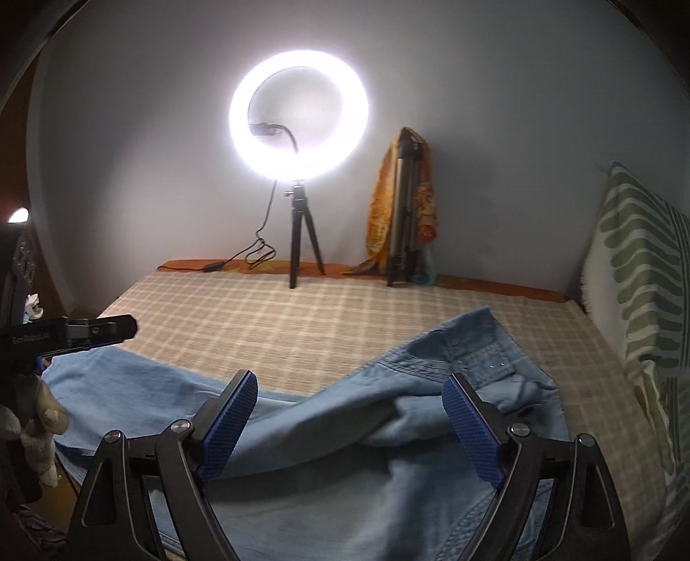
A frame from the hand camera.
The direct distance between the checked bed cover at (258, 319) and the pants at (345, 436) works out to 10.8 inches.
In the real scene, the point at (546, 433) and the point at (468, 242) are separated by 16.8 inches, point to point.
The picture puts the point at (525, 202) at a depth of 18.2 inches.
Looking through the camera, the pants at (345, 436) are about 9.5 inches away.
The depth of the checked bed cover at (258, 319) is 17.6 inches.
